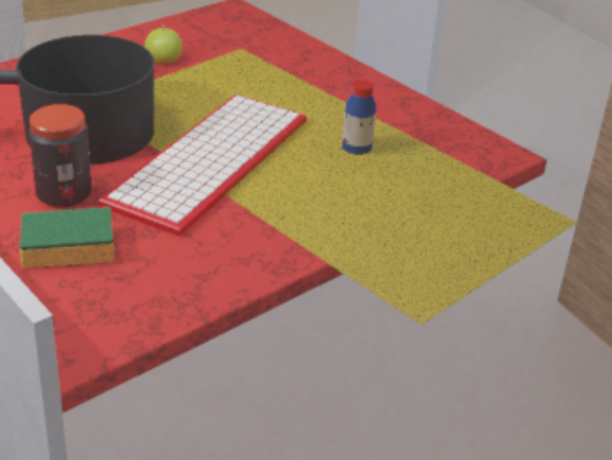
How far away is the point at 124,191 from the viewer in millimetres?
1321

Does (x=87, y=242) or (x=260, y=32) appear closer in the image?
(x=87, y=242)

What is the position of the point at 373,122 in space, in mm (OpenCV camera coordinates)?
(98, -157, 1444)

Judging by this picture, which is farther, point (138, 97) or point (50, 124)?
point (138, 97)

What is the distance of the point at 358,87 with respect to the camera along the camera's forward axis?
55.70 inches

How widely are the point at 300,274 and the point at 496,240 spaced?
0.887 ft

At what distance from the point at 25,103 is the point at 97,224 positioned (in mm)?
269

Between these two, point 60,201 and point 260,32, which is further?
point 260,32

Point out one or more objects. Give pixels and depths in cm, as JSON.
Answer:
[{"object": "sponge", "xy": [66, 237], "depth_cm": 120.1}, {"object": "pot", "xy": [76, 73], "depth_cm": 151.7}, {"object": "jar", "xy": [60, 155], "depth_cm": 125.9}, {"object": "bottle", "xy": [358, 118], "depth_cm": 143.0}]

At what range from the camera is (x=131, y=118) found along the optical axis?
1.391m

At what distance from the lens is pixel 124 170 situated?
4.581 ft

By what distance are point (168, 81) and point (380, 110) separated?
35.3 cm

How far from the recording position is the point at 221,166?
4.546 feet

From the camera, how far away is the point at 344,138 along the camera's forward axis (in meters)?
1.462

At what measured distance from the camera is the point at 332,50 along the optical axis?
1756mm

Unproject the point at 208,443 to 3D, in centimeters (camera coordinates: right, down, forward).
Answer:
(-21.7, 47.5, 222.3)

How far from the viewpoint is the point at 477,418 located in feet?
7.685

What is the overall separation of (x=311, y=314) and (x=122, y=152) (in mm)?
1267
